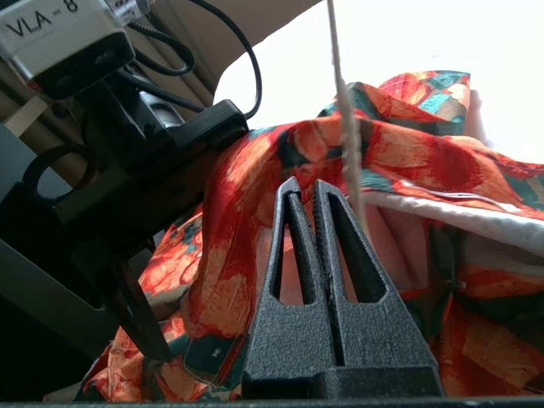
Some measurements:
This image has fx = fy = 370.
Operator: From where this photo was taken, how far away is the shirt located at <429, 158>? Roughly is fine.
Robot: 21 cm or so.
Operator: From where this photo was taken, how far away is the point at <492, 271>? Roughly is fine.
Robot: 18 cm or so.
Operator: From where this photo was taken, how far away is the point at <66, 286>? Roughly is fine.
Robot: 37 cm or so.
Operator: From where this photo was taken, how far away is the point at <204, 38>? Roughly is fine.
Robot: 146 cm or so.
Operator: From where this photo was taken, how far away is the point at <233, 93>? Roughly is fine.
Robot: 70 cm or so.
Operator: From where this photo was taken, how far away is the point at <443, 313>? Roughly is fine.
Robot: 20 cm or so.
